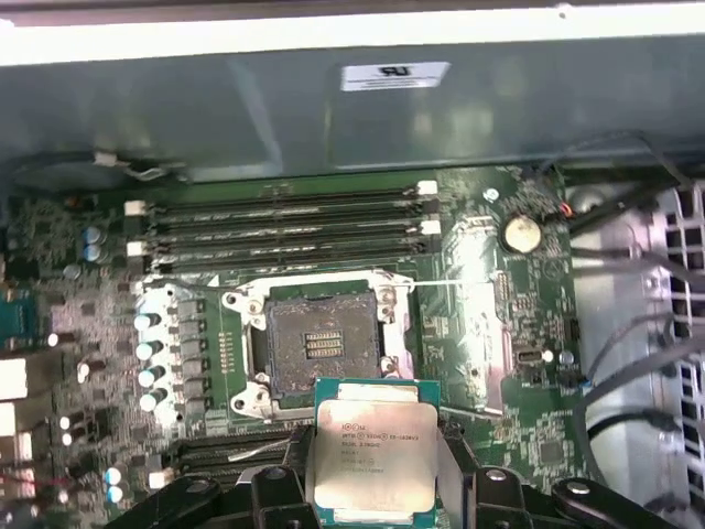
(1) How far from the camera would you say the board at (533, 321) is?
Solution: 24.5 cm.
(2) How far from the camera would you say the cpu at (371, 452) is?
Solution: 15.2 cm.
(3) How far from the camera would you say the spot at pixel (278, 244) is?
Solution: 23.5 cm.
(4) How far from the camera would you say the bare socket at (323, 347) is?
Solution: 23.6 cm.
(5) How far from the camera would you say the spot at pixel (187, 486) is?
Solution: 10.3 cm.
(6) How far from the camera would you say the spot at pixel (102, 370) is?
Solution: 22.9 cm.
